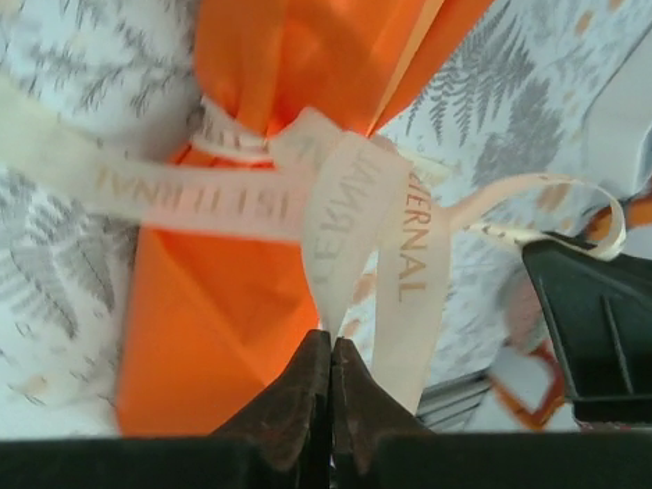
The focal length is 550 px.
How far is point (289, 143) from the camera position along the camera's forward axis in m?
0.201

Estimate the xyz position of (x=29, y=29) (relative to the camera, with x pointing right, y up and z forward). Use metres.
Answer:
(-0.094, 0.068, 0.175)

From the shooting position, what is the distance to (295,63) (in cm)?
19.4

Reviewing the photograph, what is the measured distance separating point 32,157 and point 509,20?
30.4 cm

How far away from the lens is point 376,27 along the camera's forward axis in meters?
0.196

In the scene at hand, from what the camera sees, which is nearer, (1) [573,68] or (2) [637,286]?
(2) [637,286]

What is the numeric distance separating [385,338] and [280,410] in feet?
0.282

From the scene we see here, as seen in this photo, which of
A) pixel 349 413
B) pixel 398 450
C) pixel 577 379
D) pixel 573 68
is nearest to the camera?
pixel 398 450

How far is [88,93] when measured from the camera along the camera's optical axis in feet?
0.645

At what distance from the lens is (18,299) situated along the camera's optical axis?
216mm

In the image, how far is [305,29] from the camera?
187 mm

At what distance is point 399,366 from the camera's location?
0.552ft

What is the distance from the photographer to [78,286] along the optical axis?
9.16 inches

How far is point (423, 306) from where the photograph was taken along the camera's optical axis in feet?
0.565

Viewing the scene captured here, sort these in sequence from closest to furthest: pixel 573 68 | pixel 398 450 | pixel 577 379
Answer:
1. pixel 398 450
2. pixel 577 379
3. pixel 573 68

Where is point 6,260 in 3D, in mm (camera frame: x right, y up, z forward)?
(-121, -6, 204)

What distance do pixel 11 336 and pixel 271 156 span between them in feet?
0.433

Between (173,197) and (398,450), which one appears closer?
(398,450)

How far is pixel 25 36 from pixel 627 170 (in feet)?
1.838

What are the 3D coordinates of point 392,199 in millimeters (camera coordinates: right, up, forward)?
(21, 14, 175)

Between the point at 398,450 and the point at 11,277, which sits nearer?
the point at 398,450

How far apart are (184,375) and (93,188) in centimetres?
8.3

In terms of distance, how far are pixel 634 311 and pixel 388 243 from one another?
0.346ft
